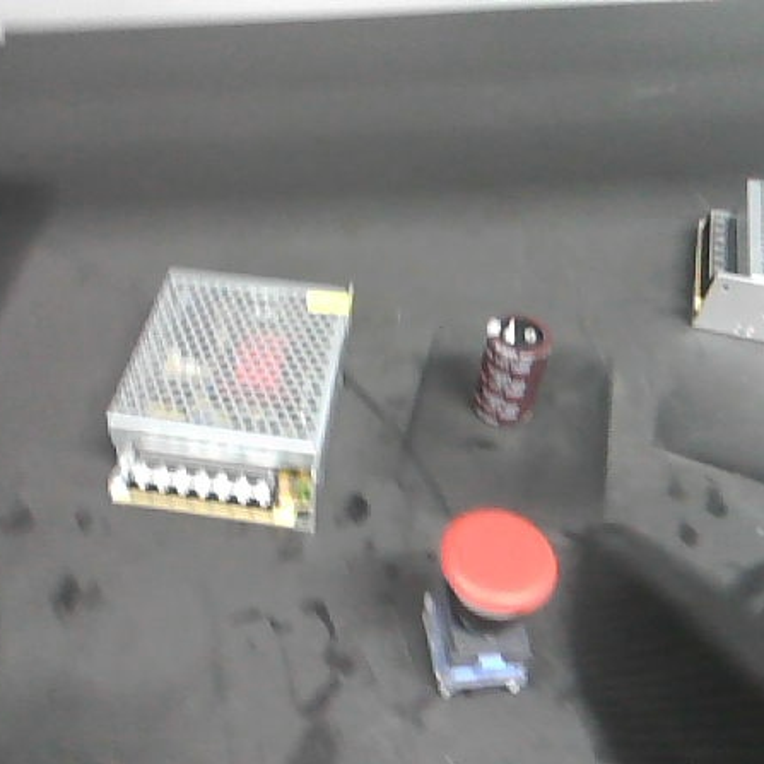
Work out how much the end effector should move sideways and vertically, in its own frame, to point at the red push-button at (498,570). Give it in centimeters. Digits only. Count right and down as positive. (7.4, 9.3)
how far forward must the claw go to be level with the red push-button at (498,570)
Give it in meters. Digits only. 0.137
